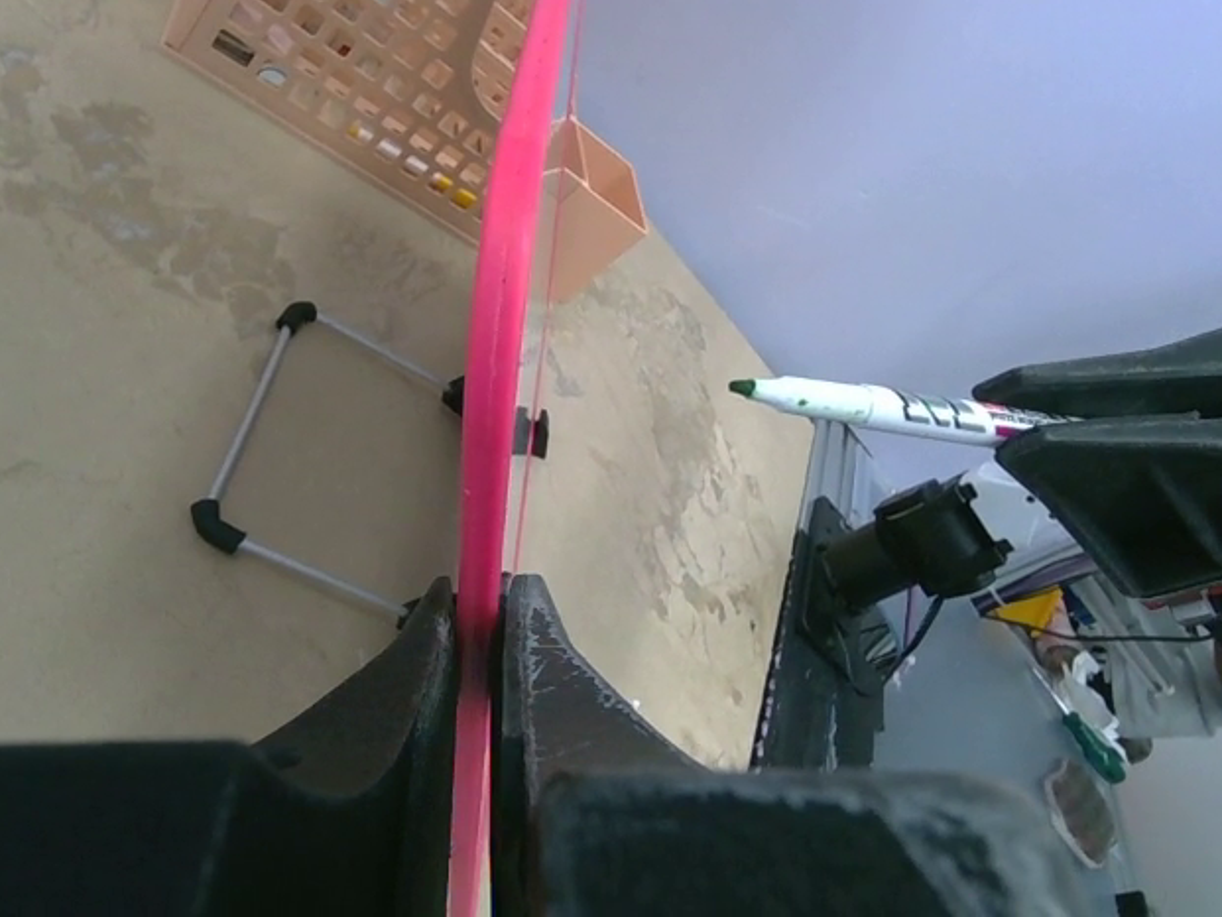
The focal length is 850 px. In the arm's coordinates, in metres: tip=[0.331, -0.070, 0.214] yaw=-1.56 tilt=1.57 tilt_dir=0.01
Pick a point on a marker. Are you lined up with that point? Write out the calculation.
Marker: pixel (872, 406)
Going straight down, the gripper lands at: (87, 864)
Gap right in the image ~ 0.063 m
Gap up in the image ~ 0.049 m
Image right, in the arm's axes = (cos(yaw), sin(yaw)) = (cos(-1.56), sin(-1.56)) = (0.011, -1.000)
Image up, in the arm's axes = (-sin(yaw), cos(yaw)) = (1.000, 0.011)
Move = gap right * image right + gap up * image up = 0.063 * (0.011, -1.000) + 0.049 * (1.000, 0.011) = (0.050, -0.062) m
Target = tip + move = (0.331, -0.070) + (0.050, -0.062) = (0.381, -0.132) m
Distance to move = sqrt(0.050**2 + (-0.062)**2) = 0.080 m
Lined up (within 0.02 m)? 0.080 >= 0.02, so no
